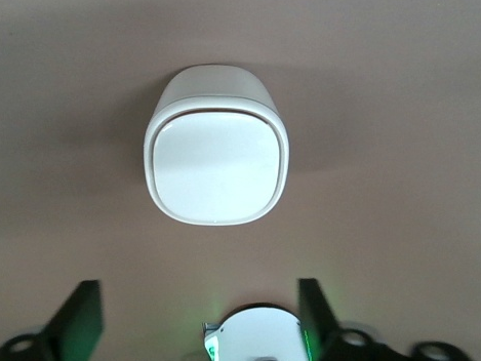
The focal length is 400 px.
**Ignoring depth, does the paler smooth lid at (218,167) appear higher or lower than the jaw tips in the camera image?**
higher

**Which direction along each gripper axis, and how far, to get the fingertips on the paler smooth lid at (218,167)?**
right: 0.0 cm, up: 0.6 cm, forward: 20.9 cm

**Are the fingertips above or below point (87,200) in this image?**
below

